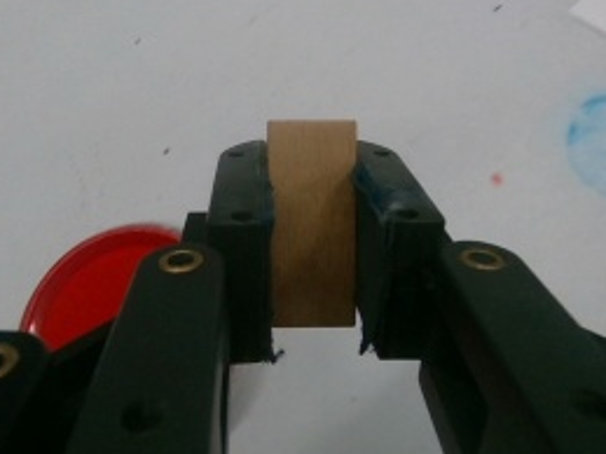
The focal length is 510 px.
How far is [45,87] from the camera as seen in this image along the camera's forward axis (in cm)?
22.6

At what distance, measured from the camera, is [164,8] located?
239mm

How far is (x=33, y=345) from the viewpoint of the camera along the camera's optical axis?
0.203ft

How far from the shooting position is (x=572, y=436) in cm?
5.1

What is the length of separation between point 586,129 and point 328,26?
115mm

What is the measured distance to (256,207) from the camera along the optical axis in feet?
0.274

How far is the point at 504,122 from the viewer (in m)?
0.204

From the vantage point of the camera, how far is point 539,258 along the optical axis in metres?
0.183

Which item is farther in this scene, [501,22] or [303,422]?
[501,22]

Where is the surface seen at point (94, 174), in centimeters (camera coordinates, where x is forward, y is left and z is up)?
(20.7, 8.7, 2.2)

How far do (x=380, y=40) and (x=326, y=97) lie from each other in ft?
0.123

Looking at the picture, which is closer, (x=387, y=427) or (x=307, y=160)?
(x=307, y=160)

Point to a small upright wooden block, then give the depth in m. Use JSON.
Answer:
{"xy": [314, 223], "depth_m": 0.098}

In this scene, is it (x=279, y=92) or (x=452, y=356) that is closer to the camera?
(x=452, y=356)

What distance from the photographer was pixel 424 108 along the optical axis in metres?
0.209

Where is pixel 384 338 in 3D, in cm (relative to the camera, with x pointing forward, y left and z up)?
(8.7, -1.4, -1.9)

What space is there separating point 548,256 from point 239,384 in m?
0.117
